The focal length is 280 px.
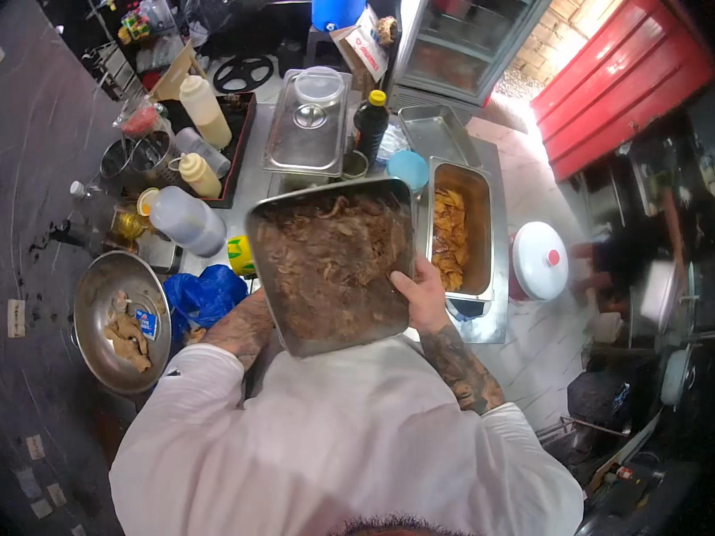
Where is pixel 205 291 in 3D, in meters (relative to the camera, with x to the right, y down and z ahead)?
(-0.307, 0.051, 0.495)

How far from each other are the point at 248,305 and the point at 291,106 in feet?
1.521

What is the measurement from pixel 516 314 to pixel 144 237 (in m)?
1.969

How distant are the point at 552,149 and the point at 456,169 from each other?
6.434 ft

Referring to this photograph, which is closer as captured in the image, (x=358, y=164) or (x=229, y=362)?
(x=229, y=362)

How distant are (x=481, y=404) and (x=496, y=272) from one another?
0.423 metres

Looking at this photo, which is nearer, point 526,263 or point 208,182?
point 208,182

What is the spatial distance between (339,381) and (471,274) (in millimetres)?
492

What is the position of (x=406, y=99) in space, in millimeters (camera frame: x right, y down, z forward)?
(339, -1096, 1528)

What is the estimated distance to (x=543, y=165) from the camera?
178.9 centimetres

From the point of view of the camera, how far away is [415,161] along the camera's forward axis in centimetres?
63.7

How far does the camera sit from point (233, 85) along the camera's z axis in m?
1.503

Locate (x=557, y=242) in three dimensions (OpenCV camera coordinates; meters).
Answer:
(0.724, -0.081, 0.789)

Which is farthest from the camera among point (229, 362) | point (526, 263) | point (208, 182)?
point (526, 263)

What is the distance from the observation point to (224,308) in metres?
0.510

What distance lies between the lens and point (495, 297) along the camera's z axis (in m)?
0.694

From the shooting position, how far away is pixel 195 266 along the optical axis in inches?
24.69

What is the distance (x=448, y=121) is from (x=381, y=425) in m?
0.838

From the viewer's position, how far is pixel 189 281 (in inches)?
18.98

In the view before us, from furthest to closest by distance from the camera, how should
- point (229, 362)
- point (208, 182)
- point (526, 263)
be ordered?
1. point (526, 263)
2. point (208, 182)
3. point (229, 362)

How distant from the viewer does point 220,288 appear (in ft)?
1.686

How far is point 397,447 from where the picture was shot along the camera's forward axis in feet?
0.755

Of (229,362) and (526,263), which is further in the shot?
(526,263)
